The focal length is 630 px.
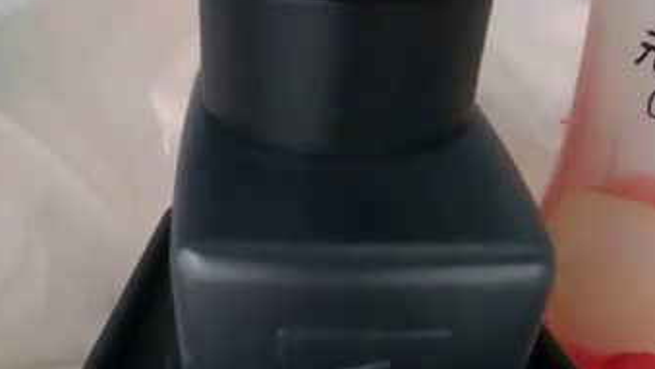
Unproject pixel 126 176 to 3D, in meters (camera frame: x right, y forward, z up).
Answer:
(-0.066, 0.201, 0.002)

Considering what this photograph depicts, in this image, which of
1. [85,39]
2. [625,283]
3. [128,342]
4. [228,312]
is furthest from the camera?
[85,39]

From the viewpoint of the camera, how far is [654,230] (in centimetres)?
11.1

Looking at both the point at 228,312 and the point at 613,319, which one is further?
the point at 613,319

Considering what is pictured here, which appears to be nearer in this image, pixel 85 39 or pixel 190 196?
pixel 190 196

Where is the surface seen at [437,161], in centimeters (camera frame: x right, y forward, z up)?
(1.2, 7.0, 0.2)

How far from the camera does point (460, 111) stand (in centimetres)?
7.2

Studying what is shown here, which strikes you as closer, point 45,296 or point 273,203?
point 273,203

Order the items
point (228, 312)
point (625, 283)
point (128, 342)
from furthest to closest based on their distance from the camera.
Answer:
1. point (625, 283)
2. point (128, 342)
3. point (228, 312)

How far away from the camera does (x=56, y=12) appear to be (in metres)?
0.16

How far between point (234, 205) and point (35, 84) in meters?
0.12

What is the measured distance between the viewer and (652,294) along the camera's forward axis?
0.377ft

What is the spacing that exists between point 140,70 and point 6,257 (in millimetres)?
68

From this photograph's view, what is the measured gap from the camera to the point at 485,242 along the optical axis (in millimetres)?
60

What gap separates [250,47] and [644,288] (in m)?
0.09

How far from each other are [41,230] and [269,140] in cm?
13.3

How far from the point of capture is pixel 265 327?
5.9 centimetres

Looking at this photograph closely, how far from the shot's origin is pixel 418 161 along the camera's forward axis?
69 millimetres

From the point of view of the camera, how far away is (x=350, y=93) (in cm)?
6.5

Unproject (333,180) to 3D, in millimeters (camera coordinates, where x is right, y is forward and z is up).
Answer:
(0, 65, 0)

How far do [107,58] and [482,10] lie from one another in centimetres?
13.8

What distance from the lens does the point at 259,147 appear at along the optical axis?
0.228 ft

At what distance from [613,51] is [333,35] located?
0.07 metres
